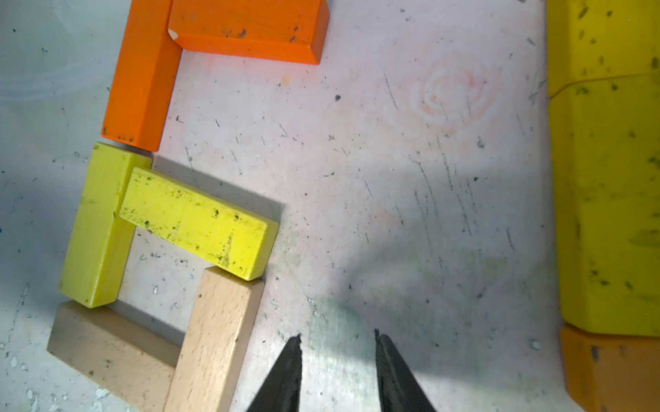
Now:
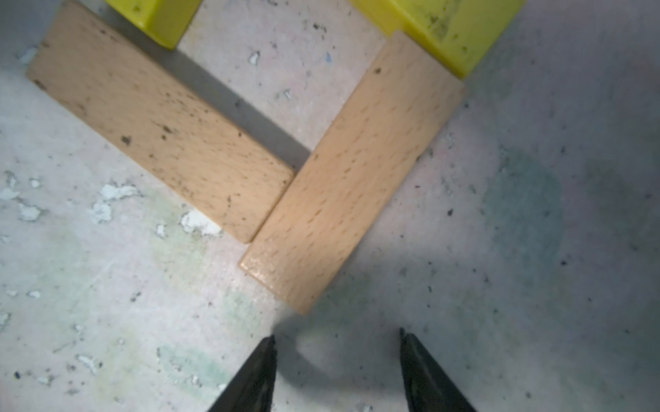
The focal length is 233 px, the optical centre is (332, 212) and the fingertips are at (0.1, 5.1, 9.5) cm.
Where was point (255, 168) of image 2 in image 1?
[153, 372]
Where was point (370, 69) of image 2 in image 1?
[197, 295]
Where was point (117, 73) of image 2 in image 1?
[82, 337]
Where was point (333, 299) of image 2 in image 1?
out of view
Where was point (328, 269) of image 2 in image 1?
out of view
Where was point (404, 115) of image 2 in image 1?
[222, 316]
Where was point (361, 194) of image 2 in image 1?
[210, 372]
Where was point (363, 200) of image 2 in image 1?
[213, 376]
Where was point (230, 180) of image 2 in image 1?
[142, 382]
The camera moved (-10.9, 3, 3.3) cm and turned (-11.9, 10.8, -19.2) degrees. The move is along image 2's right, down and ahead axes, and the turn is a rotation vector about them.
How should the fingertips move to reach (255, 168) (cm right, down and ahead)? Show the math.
Same point in image 1: (153, 372)
Lens distortion: small
Without the rotation = (153, 372) rotated by (11.9, -10.8, 19.2) degrees = (52, 255)
Disparity in x = 52 - 255 = -203 px
Pixels from centre = 52 - 332 = -280 px
Depth = (focal length · move right - pixels from centre · move ahead) / disparity = (233 · (-10.9) - (-280) · 3.3) / (-203) = (-2539.7 - (-924)) / (-203) = -1615.7 / (-203) = 8.0 cm
Right of the camera = (x - centre x) · depth / focal length = (255 - 332) · 8.0 / 233 = -2.6 cm
Down from the camera = (y - centre y) · depth / focal length = (168 - 212) · 8.0 / 233 = -1.5 cm
From the fingertips = (right, down, depth) - fingertips = (-2.6, -1.5, 8.0) - (0.1, 5.1, 9.5) = (-2.7, -6.6, -1.5) cm
Would closing now pinch that exact spot? no
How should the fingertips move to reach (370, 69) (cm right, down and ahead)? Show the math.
Same point in image 1: (197, 295)
Lens distortion: small
Without the rotation = (197, 295) rotated by (11.9, -10.8, 19.2) degrees = (122, 191)
Disparity in x = 122 - 370 = -248 px
Pixels from centre = 122 - 332 = -210 px
Depth = (focal length · move right - pixels from centre · move ahead) / disparity = (233 · (-10.9) - (-210) · 3.3) / (-248) = (-2539.7 - (-693)) / (-248) = -1846.7 / (-248) = 7.4 cm
Right of the camera ≈ 1.2 cm
Down from the camera ≈ -4.3 cm
From the fingertips = (right, down, depth) - fingertips = (1.2, -4.3, 7.4) - (0.1, 5.1, 9.5) = (1.1, -9.4, -2.1) cm
Would closing now pinch that exact spot? no
